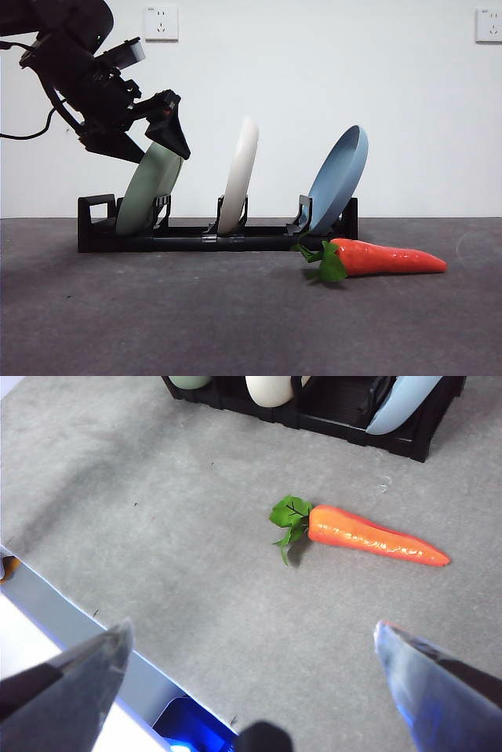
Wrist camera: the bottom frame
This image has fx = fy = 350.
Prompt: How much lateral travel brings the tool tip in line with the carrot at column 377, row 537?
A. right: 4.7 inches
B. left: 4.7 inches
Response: A

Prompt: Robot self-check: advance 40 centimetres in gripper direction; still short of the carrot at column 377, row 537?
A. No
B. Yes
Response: A

